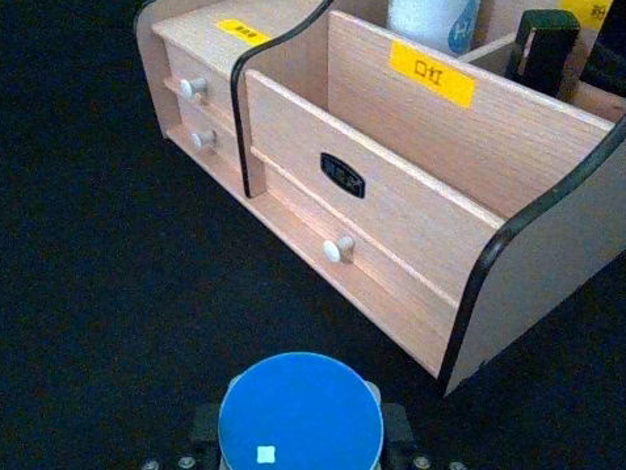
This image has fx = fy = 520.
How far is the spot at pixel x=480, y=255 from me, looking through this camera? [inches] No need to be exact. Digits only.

7

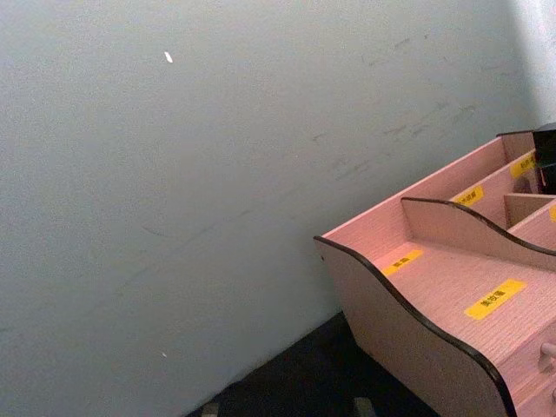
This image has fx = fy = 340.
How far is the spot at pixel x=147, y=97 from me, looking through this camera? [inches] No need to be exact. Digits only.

15

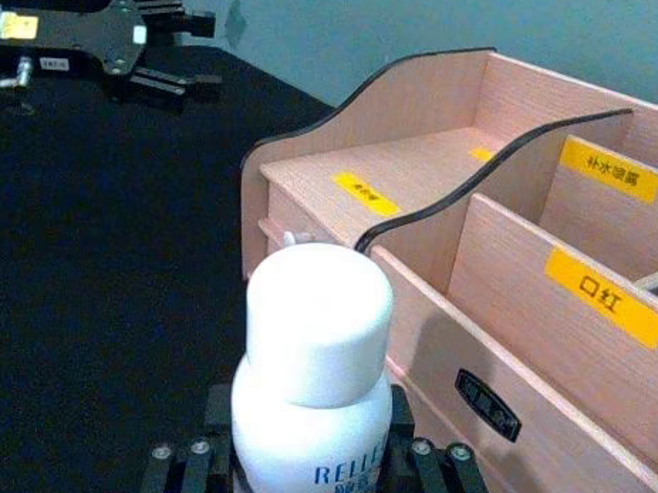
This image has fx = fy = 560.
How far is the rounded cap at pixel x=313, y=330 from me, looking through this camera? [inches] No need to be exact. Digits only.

5

